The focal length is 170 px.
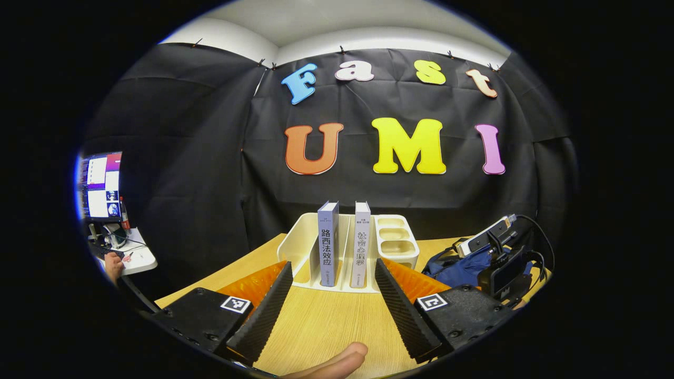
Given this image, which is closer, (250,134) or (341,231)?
(341,231)

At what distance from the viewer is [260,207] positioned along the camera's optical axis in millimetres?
815

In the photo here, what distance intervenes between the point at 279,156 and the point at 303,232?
1.565 feet

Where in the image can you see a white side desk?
(134, 258)

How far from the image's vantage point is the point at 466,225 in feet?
1.950

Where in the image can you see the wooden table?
(326, 323)

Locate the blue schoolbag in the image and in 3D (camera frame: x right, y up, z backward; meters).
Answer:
[447, 266], at (0.307, -0.231, -0.337)

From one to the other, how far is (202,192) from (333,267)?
0.673 metres

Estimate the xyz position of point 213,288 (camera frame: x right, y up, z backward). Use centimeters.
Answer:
(-32.5, -29.2, -27.9)

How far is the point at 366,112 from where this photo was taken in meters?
0.694

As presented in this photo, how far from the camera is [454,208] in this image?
60.1 centimetres

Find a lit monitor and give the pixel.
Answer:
(100, 184)

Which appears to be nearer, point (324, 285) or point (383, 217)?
point (324, 285)

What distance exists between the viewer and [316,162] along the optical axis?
2.467 ft

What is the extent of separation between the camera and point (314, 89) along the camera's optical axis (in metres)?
0.758

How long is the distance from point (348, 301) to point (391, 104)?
0.869m

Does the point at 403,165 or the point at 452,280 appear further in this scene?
the point at 403,165

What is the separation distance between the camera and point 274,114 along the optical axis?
0.790 meters

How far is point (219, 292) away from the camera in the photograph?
6.5 centimetres

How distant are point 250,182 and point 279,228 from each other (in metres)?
0.316

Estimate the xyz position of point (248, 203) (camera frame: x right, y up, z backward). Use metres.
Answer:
(-0.466, -0.071, -0.802)

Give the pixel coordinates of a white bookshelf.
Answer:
[298, 239]
